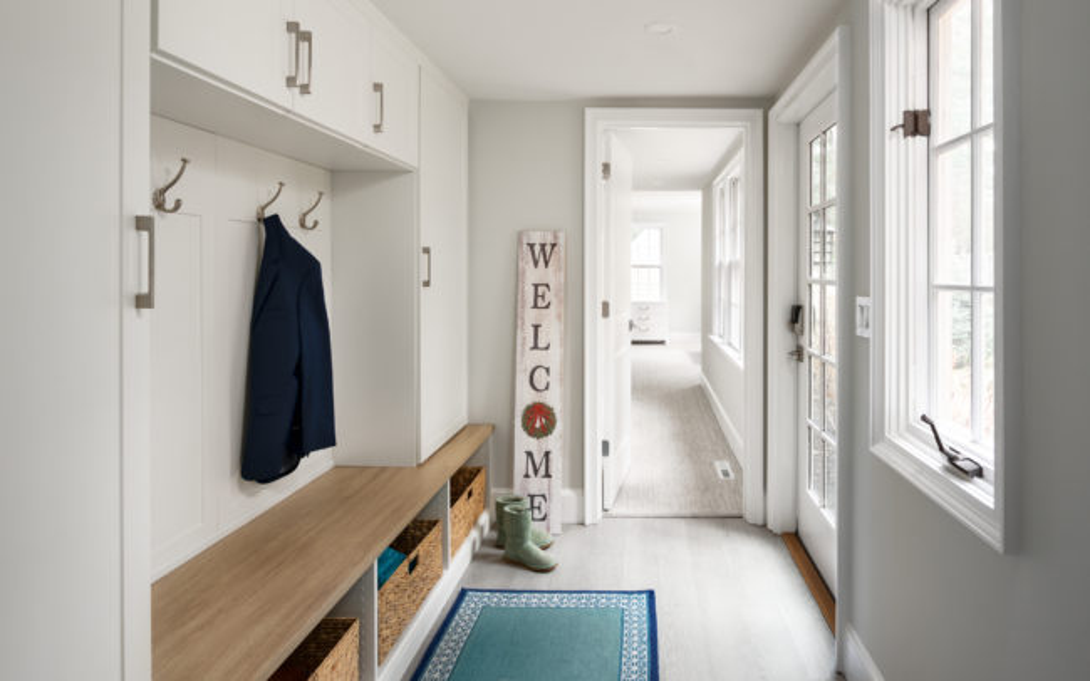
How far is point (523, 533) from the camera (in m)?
3.414
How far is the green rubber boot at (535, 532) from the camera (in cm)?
360.4
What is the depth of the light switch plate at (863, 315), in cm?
231.1
